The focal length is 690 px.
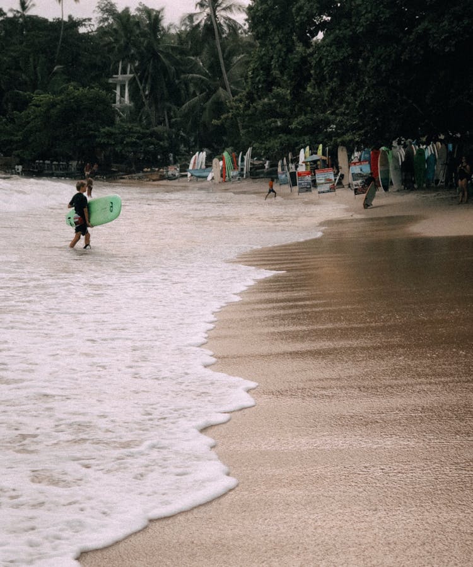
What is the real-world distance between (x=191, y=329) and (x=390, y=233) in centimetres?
924

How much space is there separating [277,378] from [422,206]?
18.6 metres

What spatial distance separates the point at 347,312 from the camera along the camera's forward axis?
649 cm

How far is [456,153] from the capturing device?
2388 centimetres

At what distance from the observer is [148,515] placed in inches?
110

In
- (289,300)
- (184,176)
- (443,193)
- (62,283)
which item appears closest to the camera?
(289,300)

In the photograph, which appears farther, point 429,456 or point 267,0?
point 267,0

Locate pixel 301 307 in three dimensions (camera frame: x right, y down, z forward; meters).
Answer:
(0.64, 0.24, 6.89)

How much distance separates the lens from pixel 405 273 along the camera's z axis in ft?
28.7

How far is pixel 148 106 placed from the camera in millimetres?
60438

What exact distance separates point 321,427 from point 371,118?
1949 cm

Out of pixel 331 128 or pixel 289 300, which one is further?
pixel 331 128

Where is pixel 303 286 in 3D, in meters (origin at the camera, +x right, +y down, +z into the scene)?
(0.80, 0.04, 8.20)

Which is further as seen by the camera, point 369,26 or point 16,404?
point 369,26

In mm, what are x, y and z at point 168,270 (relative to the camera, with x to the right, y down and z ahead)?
(-1045, -199, 10656)

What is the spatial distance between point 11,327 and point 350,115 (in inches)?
840

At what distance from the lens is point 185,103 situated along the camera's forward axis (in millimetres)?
54750

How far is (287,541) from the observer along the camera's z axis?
8.19ft

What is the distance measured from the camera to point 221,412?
13.0 ft

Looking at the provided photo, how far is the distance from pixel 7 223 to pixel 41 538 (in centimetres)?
1887

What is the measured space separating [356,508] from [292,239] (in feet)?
41.0

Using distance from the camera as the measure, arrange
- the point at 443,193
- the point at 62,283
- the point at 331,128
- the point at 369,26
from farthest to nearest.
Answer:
the point at 331,128 → the point at 443,193 → the point at 369,26 → the point at 62,283

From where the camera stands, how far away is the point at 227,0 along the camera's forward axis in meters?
49.8
